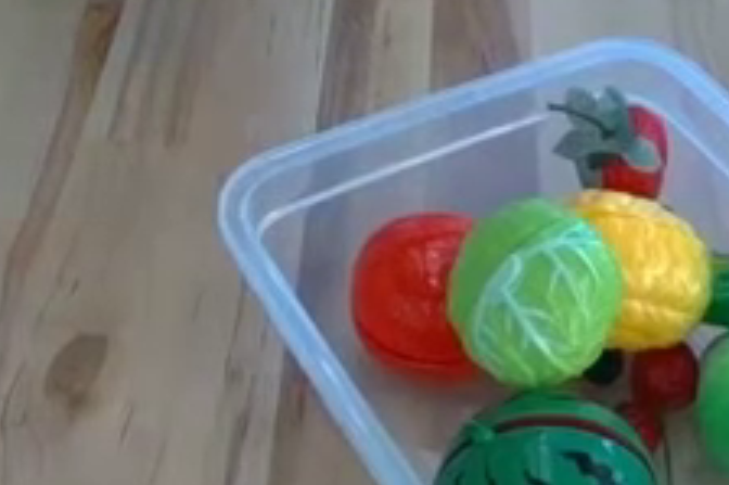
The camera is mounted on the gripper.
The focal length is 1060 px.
Switching this landscape shot to portrait by rotating it 90 degrees to the right, is the striped green melon ball located at (538,271) below or above the red fruit located at (414,245)?
Options: above | below
below
Shove the striped green melon ball located at (538,271) away from the red fruit located at (414,245): does it go left or right in this picture?
Options: right | left
right
